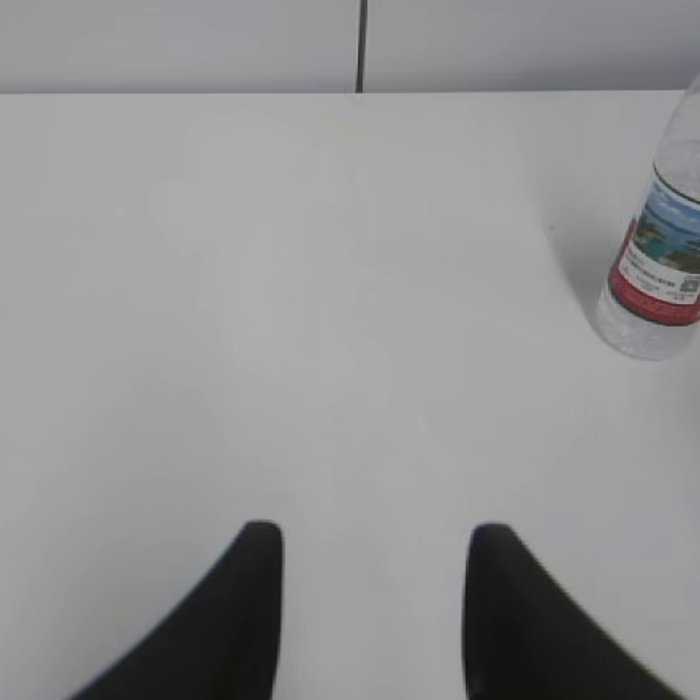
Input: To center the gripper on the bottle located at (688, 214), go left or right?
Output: right
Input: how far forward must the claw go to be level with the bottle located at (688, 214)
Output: 12.4 inches
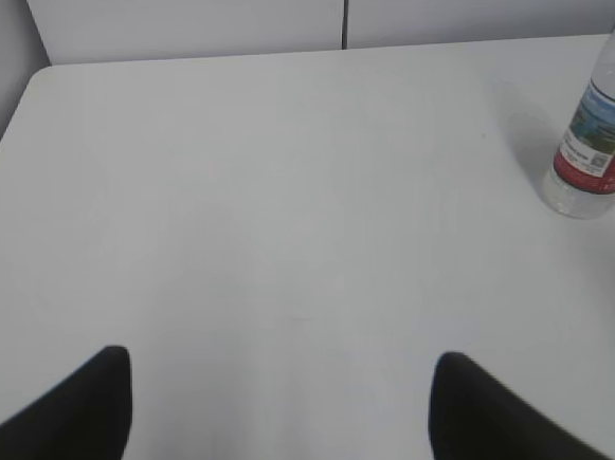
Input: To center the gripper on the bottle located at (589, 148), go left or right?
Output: right
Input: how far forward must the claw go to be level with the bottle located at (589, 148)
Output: 12.0 inches
